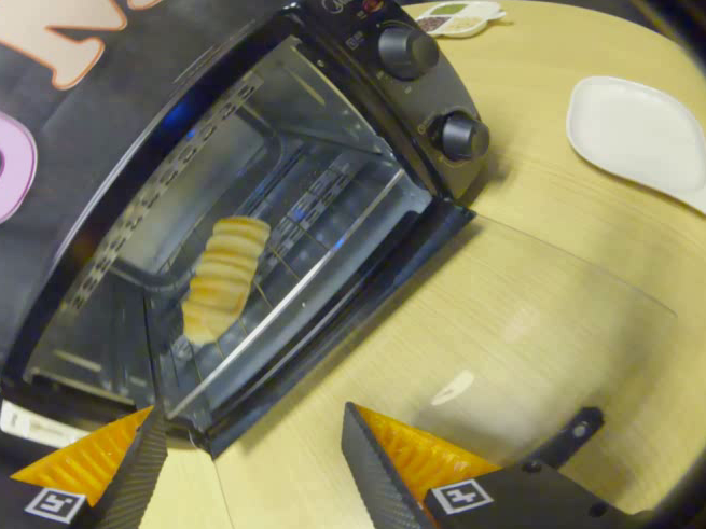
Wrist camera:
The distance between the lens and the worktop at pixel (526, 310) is 19 cm.
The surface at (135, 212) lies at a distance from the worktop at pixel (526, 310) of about 22 cm.
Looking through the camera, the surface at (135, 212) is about 13 cm away.
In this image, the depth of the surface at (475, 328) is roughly 21 cm.
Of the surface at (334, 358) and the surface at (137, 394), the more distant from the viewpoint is the surface at (334, 358).
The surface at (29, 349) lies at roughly 12 cm from the camera.
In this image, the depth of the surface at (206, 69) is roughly 12 cm.
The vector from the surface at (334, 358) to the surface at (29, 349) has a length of 20 cm.
